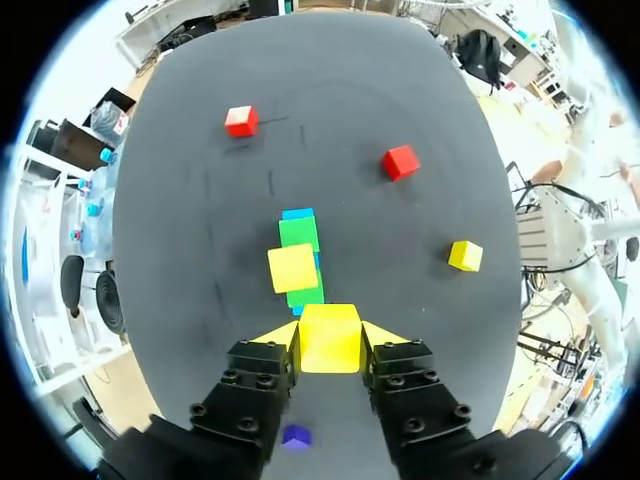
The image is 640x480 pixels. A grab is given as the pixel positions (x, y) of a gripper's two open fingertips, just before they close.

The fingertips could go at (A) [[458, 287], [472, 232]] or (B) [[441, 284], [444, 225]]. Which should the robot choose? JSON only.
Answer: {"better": "A", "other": "misses"}

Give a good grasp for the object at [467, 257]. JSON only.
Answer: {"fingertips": [[459, 284], [463, 228]]}

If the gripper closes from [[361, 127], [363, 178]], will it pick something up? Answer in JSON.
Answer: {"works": false, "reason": "misses"}

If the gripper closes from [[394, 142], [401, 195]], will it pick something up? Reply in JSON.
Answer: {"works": true}

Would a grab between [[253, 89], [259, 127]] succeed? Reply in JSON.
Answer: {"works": false, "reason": "slips"}

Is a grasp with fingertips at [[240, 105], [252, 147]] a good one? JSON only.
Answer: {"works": true}

